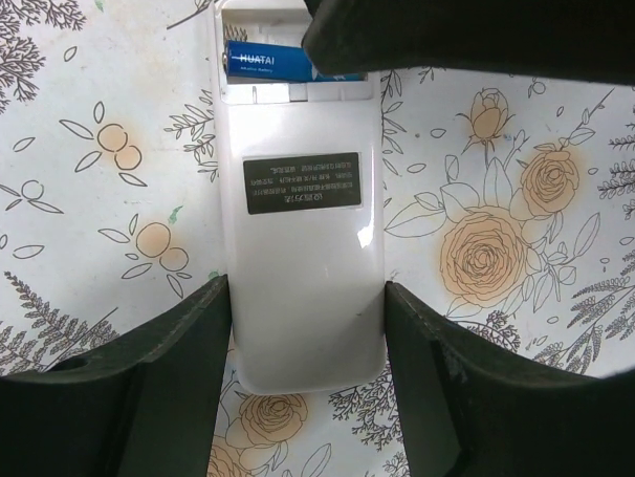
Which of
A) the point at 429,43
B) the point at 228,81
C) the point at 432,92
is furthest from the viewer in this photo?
the point at 432,92

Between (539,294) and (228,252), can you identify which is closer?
(228,252)

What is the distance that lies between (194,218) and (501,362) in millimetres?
108

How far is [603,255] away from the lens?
17.9 cm

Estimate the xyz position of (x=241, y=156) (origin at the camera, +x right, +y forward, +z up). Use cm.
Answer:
(-2.4, 12.8, 2.5)

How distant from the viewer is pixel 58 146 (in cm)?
13.3

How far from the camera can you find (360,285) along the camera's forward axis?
0.140 metres

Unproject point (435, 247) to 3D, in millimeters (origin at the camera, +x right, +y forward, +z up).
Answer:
(47, 164, -4)

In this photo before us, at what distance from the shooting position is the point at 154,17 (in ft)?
0.435

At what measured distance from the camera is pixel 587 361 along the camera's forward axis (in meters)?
0.187

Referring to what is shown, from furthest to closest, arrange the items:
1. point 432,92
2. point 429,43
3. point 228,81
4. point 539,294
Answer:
1. point 539,294
2. point 432,92
3. point 228,81
4. point 429,43

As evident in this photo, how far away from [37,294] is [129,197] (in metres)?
0.046

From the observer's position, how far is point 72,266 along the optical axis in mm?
140

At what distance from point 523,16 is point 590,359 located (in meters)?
0.171

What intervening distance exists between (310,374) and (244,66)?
0.103 m

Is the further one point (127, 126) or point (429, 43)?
point (127, 126)

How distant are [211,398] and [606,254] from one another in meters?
0.174

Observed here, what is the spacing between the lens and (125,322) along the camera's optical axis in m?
0.146

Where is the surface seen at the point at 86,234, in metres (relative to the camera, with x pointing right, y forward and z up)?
(-0.079, 0.139, 0.001)

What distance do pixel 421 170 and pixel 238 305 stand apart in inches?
3.33

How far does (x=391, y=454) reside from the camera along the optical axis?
176 mm

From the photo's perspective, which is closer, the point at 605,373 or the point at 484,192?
the point at 484,192

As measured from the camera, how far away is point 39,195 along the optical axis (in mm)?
135
